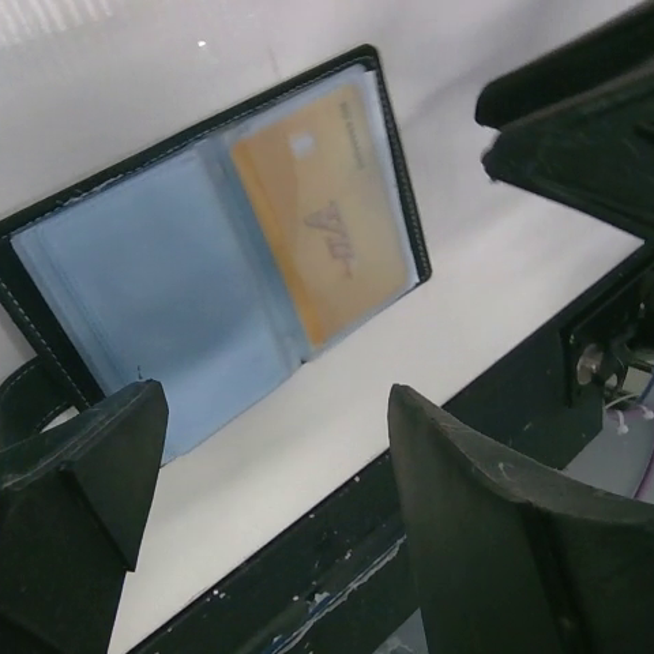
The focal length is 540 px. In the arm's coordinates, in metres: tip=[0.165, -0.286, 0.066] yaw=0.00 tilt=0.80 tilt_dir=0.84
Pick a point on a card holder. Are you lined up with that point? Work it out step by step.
Card holder: pixel (205, 266)
Spot straight below the gripper: (196, 338)
Gap right in the image ≈ 0.005 m
Gap up in the image ≈ 0.026 m
Image right, in the arm's axes = (cos(yaw), sin(yaw)) = (cos(0.00), sin(0.00)) = (1.000, 0.000)
Image up, in the arm's axes = (-sin(yaw), cos(yaw)) = (0.000, 1.000)
Move = gap right × image right + gap up × image up = 0.005 × (1.000, 0.000) + 0.026 × (0.000, 1.000) = (0.005, 0.026) m
Goal = tip + move = (0.165, -0.286) + (0.005, 0.026) = (0.170, -0.260) m
Length of the move = √(0.005² + 0.026²) = 0.026 m
Lined up (within 0.02 m)? 0.026 ≥ 0.02, so no
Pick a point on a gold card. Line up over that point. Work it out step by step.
Gold card: pixel (309, 166)
Spot straight below the gripper: (196, 338)
Gap right in the image ≈ 0.046 m
Gap up in the image ≈ 0.058 m
Image right, in the arm's axes = (cos(yaw), sin(yaw)) = (cos(0.00), sin(0.00)) = (1.000, 0.000)
Image up, in the arm's axes = (-sin(yaw), cos(yaw)) = (0.000, 1.000)
Move = gap right × image right + gap up × image up = 0.046 × (1.000, 0.000) + 0.058 × (0.000, 1.000) = (0.046, 0.058) m
Goal = tip + move = (0.165, -0.286) + (0.046, 0.058) = (0.211, -0.228) m
Length of the move = √(0.046² + 0.058²) = 0.074 m
Lined up already (within 0.02 m)? 0.074 ≥ 0.02, so no
